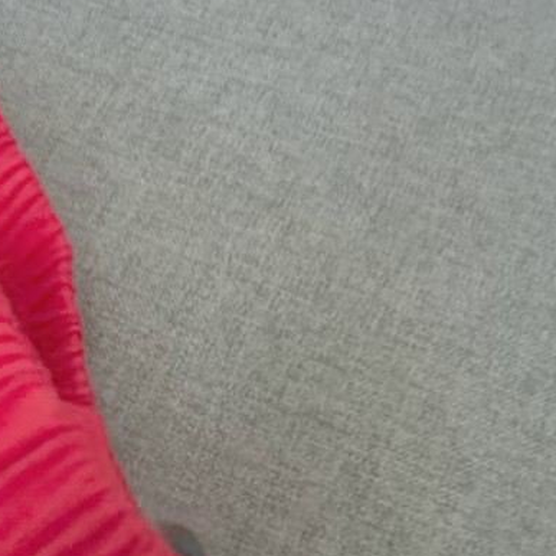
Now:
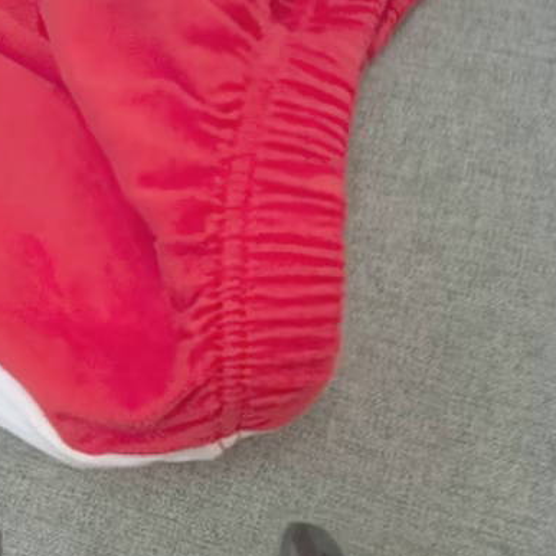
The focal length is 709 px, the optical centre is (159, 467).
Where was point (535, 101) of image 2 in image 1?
out of view
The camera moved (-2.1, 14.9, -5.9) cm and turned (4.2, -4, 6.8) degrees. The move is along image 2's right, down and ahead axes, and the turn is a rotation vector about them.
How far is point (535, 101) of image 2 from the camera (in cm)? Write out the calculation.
Same point in image 1: out of view, so can't triangulate
Depth by eye ≈ 15.0 cm
